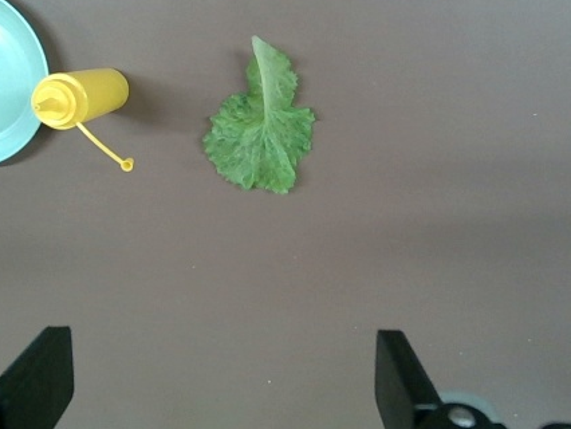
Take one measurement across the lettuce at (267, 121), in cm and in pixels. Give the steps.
Actual span ≈ 14.2 cm
Opposite edges: (235, 184), (294, 72)
Span in the image = √((294 - 235)² + (184 - 72)²) = 127 px
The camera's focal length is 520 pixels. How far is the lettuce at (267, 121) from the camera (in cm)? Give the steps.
Distance = focal length × actual span / span in the image = 520 × 14.2 / 127 = 58.1 cm
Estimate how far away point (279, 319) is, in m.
0.630
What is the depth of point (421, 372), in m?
0.124
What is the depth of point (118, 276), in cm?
62.1
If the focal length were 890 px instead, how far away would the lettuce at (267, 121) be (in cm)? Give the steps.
Distance = focal length × actual span / span in the image = 890 × 14.2 / 127 = 99.5 cm
